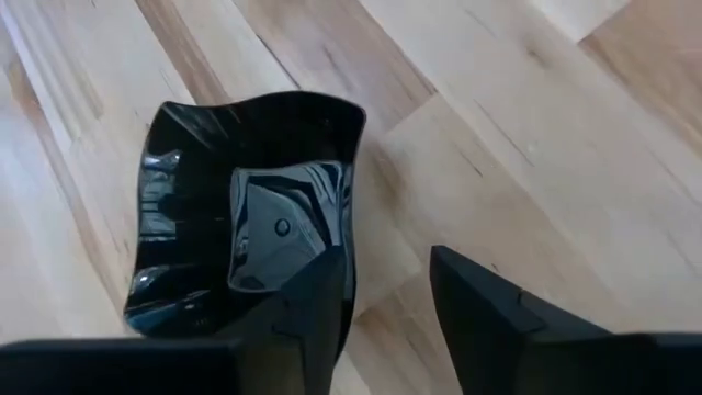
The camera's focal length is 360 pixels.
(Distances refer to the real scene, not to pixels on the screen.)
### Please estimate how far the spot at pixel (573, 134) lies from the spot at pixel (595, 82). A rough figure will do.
2 cm

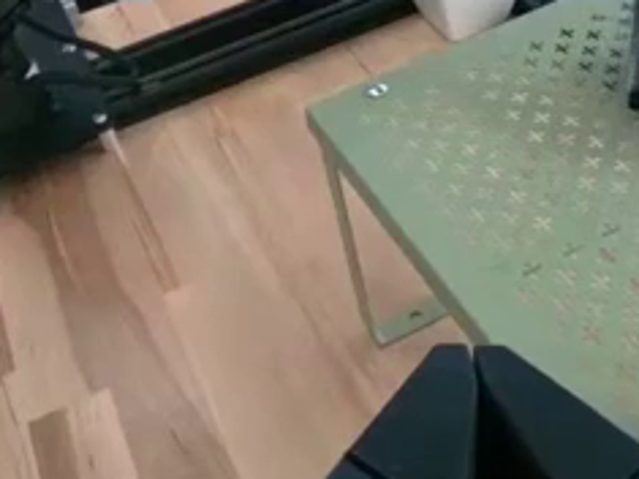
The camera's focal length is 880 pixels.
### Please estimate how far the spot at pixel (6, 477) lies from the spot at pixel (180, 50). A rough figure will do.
35 cm

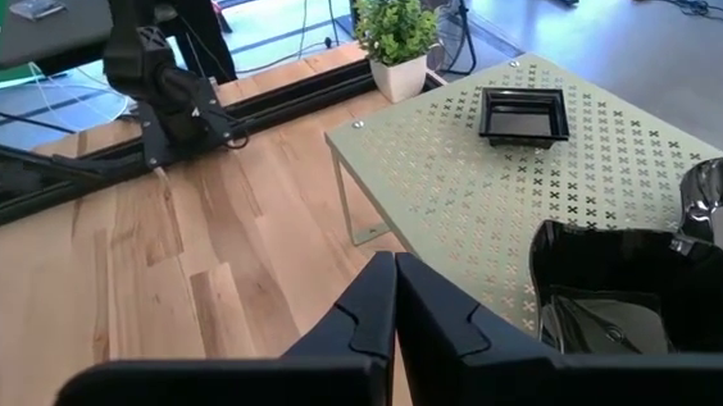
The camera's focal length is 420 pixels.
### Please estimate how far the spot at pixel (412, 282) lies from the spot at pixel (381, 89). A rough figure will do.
60 cm

